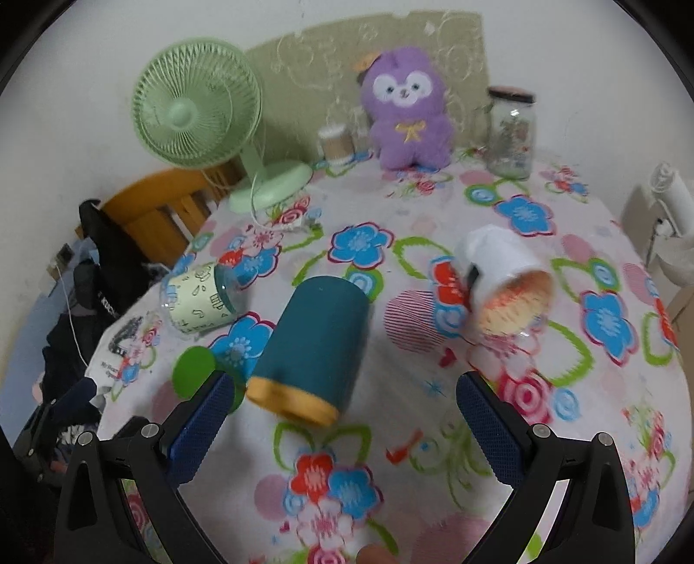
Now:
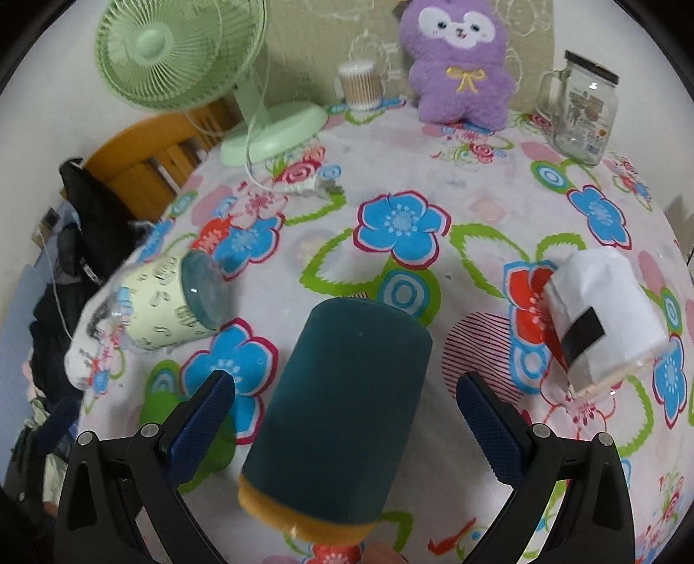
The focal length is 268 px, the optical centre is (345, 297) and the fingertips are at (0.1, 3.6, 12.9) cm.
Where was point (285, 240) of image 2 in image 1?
[282, 261]
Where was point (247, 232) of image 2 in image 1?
[254, 259]
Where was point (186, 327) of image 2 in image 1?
[216, 309]
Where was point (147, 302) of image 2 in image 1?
[189, 292]
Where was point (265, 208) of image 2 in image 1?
[267, 242]
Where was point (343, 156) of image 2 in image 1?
[322, 202]
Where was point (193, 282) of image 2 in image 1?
[222, 282]
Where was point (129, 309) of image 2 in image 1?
[174, 298]
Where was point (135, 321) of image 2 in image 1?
[178, 306]
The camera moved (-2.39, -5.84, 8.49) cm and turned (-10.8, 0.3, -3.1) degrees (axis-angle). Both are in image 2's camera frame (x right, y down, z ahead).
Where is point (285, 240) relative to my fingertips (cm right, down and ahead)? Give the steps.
In image 1: (282, 261)
Lens distortion: small
With the camera's turn undone = (282, 261) rotated by (10.8, -0.3, 3.1) degrees = (281, 204)
Shift in y = 204 − 240 = -36 px
Pixels from centre = 204 − 297 = -93 px
Depth = (focal length × move down − pixels from centre × move ahead) / shift = (268 × (-5.84) − (-93) × 8.49) / (-36) = (-1565.12 − (-789.57)) / (-36) = -775.55 / (-36) = 21.5 cm
Right of the camera ≈ -5.0 cm
Down from the camera ≈ -4.8 cm
From the fingertips = (right, down, depth) − fingertips = (-5.0, -4.8, 21.5) − (0.1, 3.6, 12.9) = (-5.1, -8.4, 8.6) cm
Between the fingers? no
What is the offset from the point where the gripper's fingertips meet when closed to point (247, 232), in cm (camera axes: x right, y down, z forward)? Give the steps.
In image 1: (254, 259)
Lens distortion: small
With the camera's turn undone = (254, 259) rotated by (10.8, -0.3, 3.1) degrees = (252, 200)
Shift in y = 200 − 232 = -32 px
Pixels from centre = 200 − 297 = -97 px
Depth = (focal length × move down − pixels from centre × move ahead) / shift = (268 × (-5.84) − (-97) × 8.49) / (-32) = (-1565.12 − (-823.53)) / (-32) = -741.59 / (-32) = 23.2 cm
Right of the camera ≈ -9.1 cm
Down from the camera ≈ -6.0 cm
From the fingertips = (right, down, depth) − fingertips = (-9.1, -6.0, 23.2) − (0.1, 3.6, 12.9) = (-9.2, -9.6, 10.3) cm
Between the fingers? no
